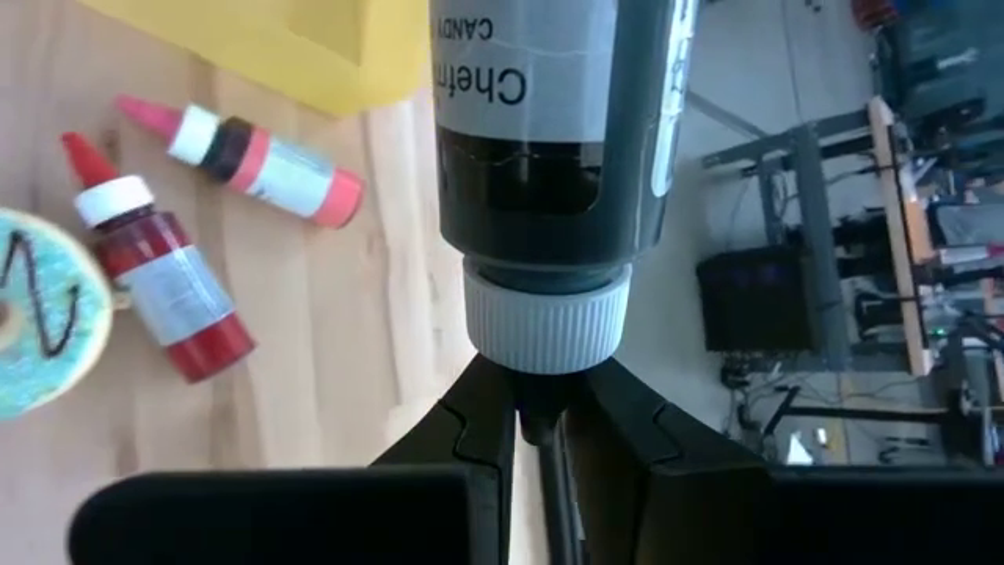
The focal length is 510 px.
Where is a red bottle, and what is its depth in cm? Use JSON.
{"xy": [151, 259], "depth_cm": 22.0}
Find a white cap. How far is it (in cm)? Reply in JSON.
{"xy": [120, 195], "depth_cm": 21.8}
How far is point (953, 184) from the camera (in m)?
2.650
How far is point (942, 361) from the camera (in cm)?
232.5
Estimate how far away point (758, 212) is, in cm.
326.5
